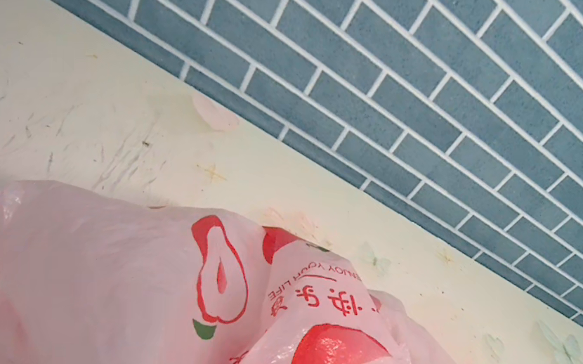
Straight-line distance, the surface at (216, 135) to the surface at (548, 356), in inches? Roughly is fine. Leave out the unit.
20

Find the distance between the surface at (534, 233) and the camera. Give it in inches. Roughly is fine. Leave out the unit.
26

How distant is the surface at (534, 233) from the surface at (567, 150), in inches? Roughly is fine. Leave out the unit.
5

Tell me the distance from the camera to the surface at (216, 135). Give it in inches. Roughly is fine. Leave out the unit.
22

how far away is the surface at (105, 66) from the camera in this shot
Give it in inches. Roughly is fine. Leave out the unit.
21

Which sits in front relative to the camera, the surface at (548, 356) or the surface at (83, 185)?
surface at (83, 185)

